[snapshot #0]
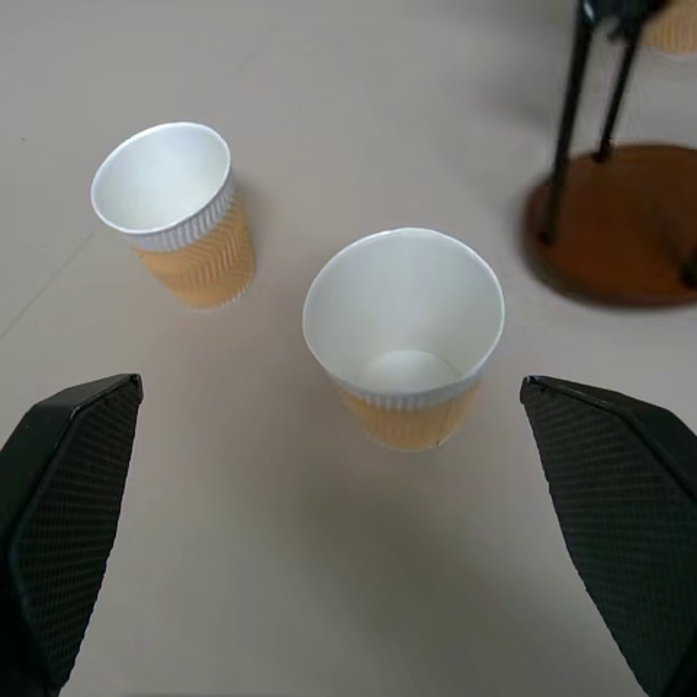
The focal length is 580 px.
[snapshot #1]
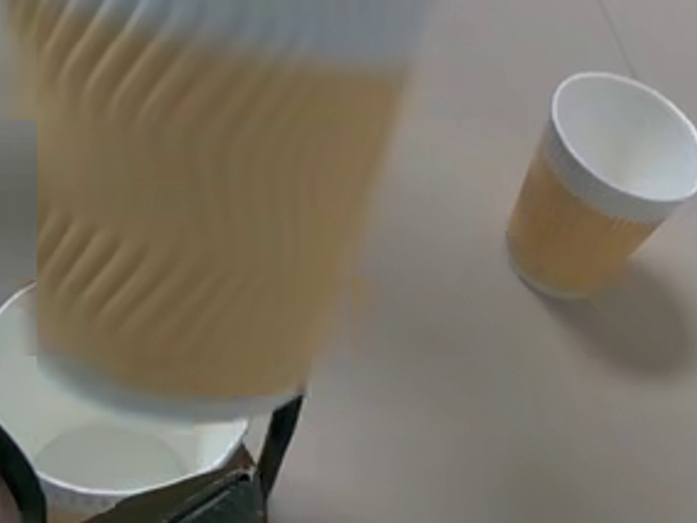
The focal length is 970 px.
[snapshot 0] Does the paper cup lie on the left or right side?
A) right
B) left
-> B
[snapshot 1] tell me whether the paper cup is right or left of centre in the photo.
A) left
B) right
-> B
